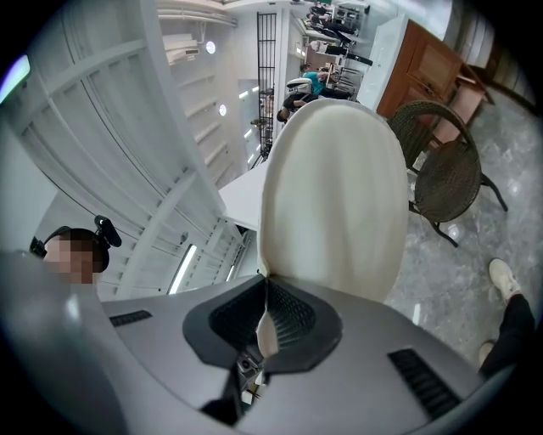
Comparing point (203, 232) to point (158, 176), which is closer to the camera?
point (158, 176)

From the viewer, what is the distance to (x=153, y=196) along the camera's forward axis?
1494mm

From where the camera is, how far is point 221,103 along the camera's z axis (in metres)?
4.844

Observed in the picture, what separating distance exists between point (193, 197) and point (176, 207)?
467mm

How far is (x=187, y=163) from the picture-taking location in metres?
1.909

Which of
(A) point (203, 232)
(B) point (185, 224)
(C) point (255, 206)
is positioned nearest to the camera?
(B) point (185, 224)

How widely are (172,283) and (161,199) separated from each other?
60.08 inches

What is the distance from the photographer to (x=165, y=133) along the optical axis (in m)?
1.335

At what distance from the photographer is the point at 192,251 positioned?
226.0 centimetres

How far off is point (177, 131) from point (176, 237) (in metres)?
1.894

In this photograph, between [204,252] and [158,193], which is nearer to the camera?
[158,193]

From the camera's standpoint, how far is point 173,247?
7.054 ft

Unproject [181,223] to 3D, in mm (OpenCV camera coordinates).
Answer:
(-1795, 170, 2250)

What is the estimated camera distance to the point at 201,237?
306.4cm

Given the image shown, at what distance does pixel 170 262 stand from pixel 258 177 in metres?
3.818

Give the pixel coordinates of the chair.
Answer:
(445, 169)

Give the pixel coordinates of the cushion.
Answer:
[332,187]

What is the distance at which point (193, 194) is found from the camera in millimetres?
2378

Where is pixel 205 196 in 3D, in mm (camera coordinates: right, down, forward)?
(-1503, -430, 2745)
